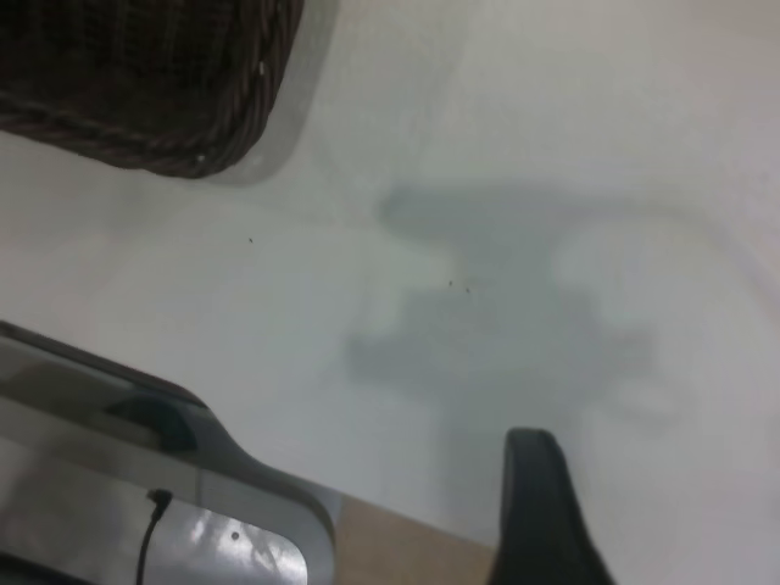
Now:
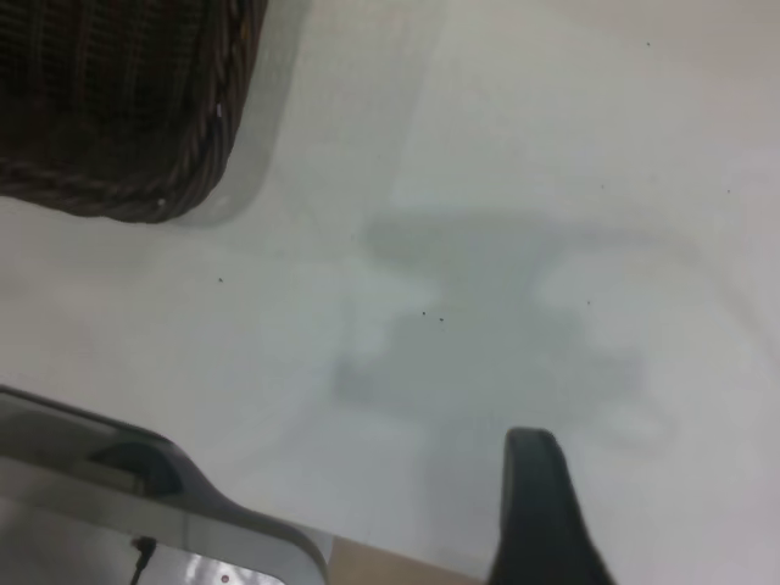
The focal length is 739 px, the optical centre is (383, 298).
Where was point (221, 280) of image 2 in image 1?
[249, 241]
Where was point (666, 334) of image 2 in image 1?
[688, 319]
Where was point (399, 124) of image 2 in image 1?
[435, 94]
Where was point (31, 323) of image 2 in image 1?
[61, 273]
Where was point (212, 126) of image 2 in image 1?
[254, 84]
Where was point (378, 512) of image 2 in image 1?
[391, 478]
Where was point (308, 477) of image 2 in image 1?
[325, 439]
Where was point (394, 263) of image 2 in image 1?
[421, 234]
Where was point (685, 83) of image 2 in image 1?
[726, 68]
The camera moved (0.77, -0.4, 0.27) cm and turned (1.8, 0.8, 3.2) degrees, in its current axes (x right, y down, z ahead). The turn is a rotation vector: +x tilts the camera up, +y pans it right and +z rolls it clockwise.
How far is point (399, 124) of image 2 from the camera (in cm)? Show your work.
In image 1: (435, 94)
Lens distortion: small
With the camera's turn undone = (435, 94) rotated by (-1.8, -0.8, -3.2) degrees = (414, 117)
Shift in x = 414 − 399 = 15 px
Pixels from centre = 414 − 383 = 31 px
Depth = (focal length × move right − pixels from centre × move ahead) ÷ shift = (739 × 0.77 − 31 × 0.27) ÷ 15 = (569.03 − 8.37) ÷ 15 = 560.66 ÷ 15 = 37.4 cm
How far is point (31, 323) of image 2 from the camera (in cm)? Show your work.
In image 1: (61, 273)
Lens distortion: small
With the camera's turn undone = (61, 273) rotated by (-1.8, -0.8, -3.2) degrees = (48, 315)
Shift in x = 48 − 31 = 17 px
Pixels from centre = 48 − 383 = -335 px
Depth = (focal length × move right − pixels from centre × move ahead) ÷ shift = (739 × 0.77 − (-335) × 0.27) ÷ 17 = (569.03 − (-90.45)) ÷ 17 = 659.48 ÷ 17 = 38.8 cm
